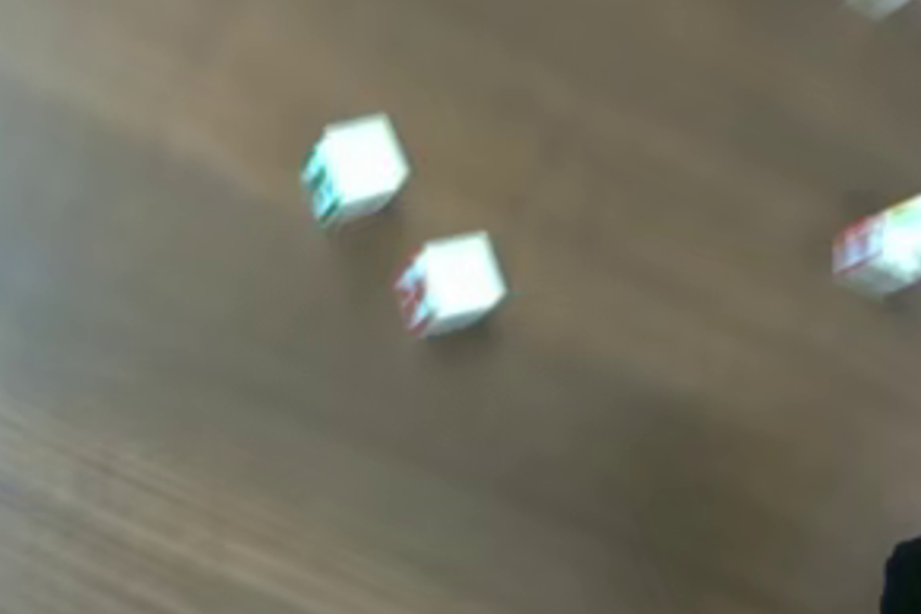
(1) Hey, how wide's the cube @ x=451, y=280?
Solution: 43 mm
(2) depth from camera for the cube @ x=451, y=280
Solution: 421 mm
